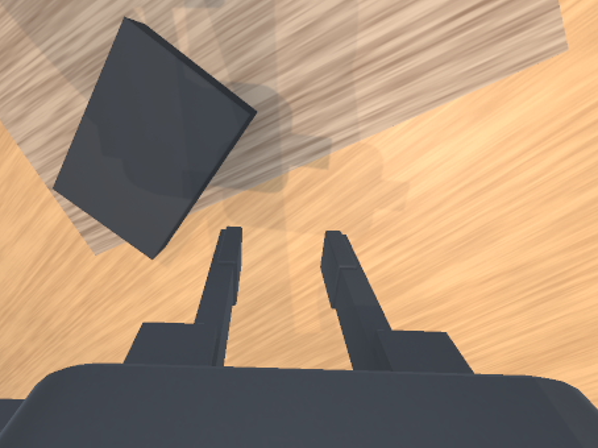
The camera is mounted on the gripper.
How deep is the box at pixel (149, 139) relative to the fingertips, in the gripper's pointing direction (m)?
approx. 0.087m
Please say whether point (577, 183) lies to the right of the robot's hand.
yes
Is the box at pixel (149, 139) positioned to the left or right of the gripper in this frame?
left
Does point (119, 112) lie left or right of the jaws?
left
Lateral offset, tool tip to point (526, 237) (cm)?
right by 16.6cm
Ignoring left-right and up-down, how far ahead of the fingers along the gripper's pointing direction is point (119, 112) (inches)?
approx. 3.6in
